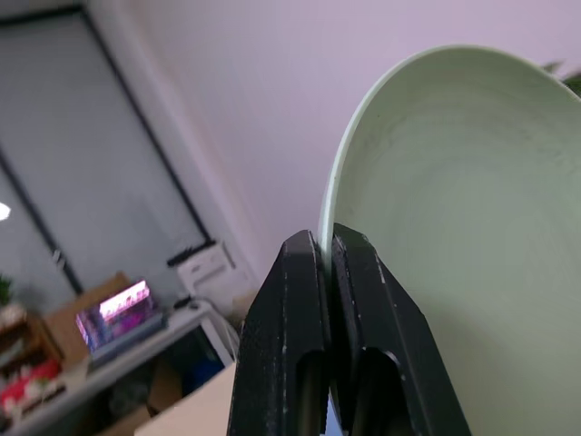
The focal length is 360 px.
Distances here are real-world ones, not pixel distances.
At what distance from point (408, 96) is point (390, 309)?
9.0 cm

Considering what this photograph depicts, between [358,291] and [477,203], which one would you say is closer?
[358,291]

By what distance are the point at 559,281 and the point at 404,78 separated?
0.354 feet

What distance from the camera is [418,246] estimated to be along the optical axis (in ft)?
0.414

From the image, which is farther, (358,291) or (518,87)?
(518,87)

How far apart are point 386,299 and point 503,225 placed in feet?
0.362

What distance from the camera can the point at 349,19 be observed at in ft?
2.661

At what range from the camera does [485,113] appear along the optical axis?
151 mm

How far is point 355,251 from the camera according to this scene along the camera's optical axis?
7.5 cm

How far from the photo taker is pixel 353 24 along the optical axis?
2.661ft

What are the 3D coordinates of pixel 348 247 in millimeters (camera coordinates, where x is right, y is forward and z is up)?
(13, 76, -6)

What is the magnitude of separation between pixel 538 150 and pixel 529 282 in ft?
0.204

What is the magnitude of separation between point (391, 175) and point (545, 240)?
0.084m

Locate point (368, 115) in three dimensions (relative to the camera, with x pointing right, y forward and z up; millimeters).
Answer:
(26, 112, 32)

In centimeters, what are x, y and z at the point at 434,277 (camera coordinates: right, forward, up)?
(5.2, 12.5, -2.1)

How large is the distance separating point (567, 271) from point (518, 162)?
0.051 metres

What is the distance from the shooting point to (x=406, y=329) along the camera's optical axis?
0.206ft

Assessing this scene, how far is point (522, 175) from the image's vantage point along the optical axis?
0.525 feet

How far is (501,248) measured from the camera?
0.145 meters

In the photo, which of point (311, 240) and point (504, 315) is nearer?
point (311, 240)

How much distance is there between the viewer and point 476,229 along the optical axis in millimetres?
141
